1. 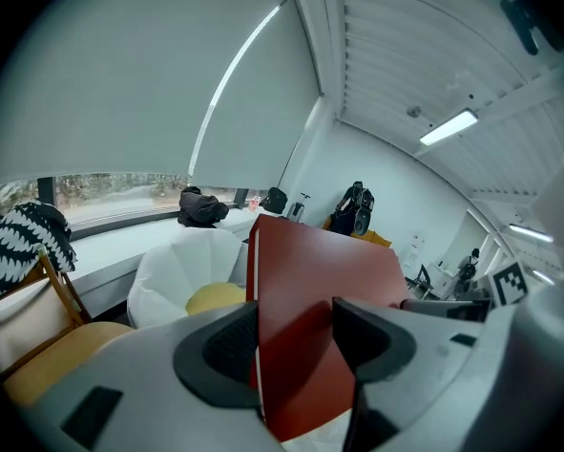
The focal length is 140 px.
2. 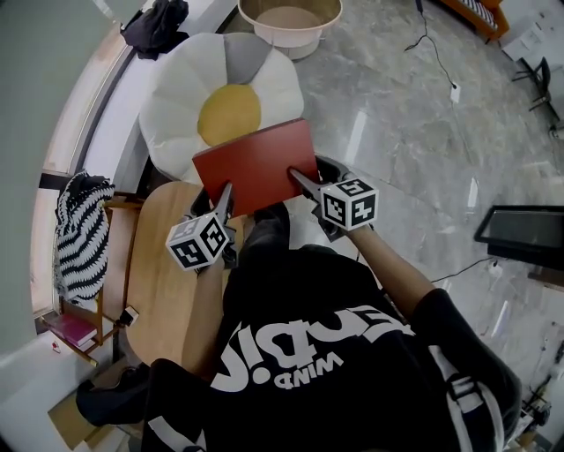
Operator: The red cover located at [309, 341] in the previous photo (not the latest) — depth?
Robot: Looks like 0.10 m.
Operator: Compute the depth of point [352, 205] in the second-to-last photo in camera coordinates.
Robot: Point [352, 205] in the second-to-last photo sits about 2.39 m away.
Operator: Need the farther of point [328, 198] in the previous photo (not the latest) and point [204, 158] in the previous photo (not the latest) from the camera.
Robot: I'd go with point [328, 198] in the previous photo (not the latest).
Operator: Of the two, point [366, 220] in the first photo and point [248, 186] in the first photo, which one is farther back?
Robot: Point [366, 220] in the first photo is deeper.
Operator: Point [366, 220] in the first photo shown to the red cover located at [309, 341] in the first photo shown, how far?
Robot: Just about 2.51 m.
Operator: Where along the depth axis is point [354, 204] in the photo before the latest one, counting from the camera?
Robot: 2.35 m, roughly.
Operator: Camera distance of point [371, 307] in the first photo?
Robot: Approximately 0.08 m.
